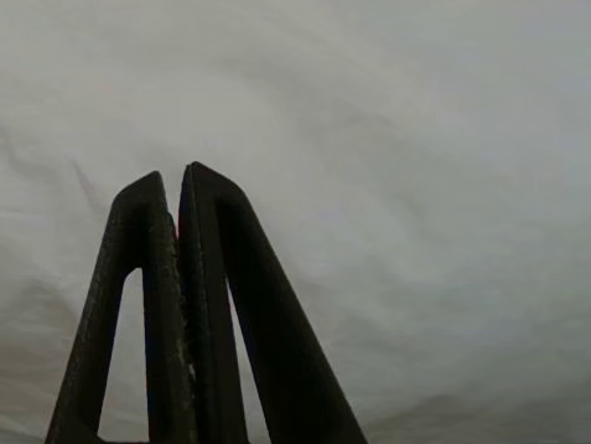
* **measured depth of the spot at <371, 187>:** 37.3 cm
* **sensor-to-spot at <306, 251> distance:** 36.3 cm
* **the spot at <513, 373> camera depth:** 39.8 cm
